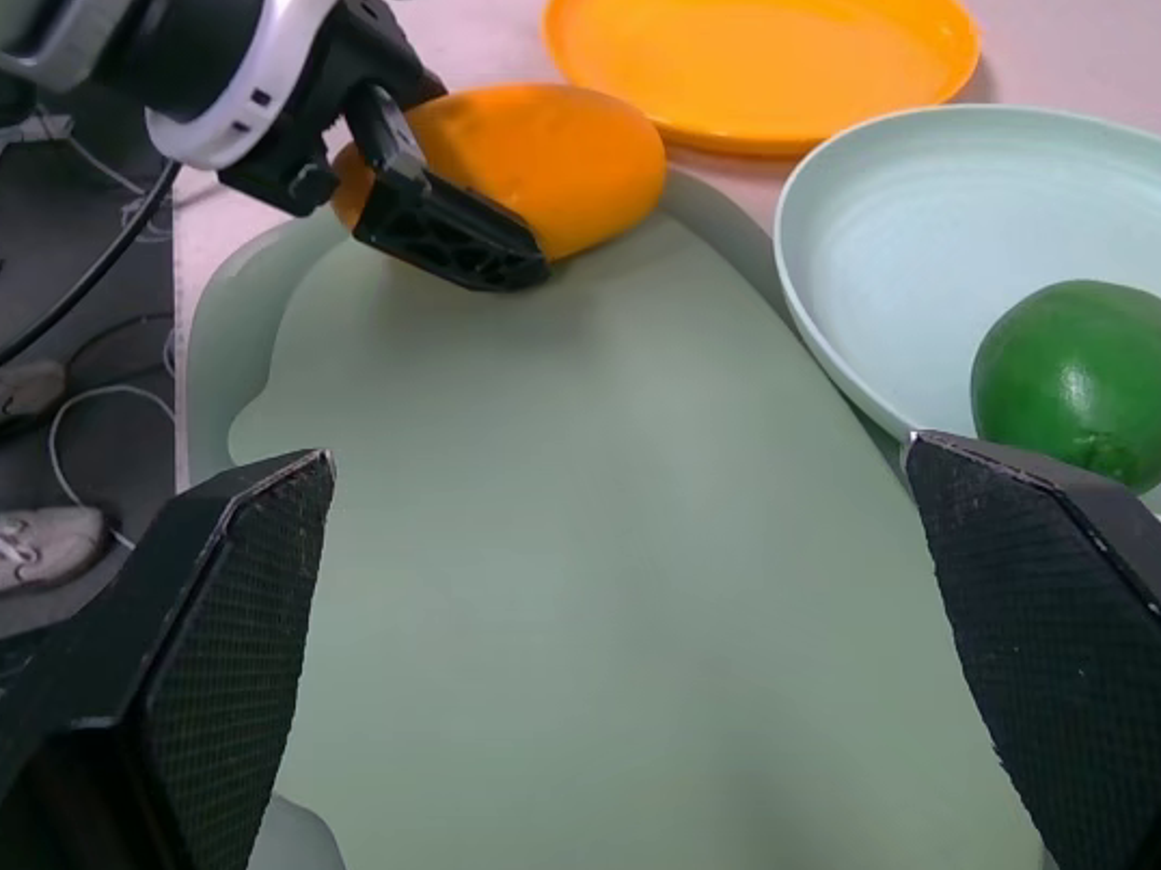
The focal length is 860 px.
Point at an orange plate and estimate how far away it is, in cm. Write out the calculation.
Location: (762, 39)
Opposite edges: (543, 32), (978, 59)
Apparent span = √((978 − 543)² + (59 − 32)²) = 436 px
Physical span ≈ 18.4 cm
Depth = focal length × physical span / apparent span = 860 × 18.4 / 436 = 36.3 cm
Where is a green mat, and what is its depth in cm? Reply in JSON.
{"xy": [598, 631], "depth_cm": 21.5}
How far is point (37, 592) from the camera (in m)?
1.03
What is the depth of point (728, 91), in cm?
37.2
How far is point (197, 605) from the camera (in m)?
0.07
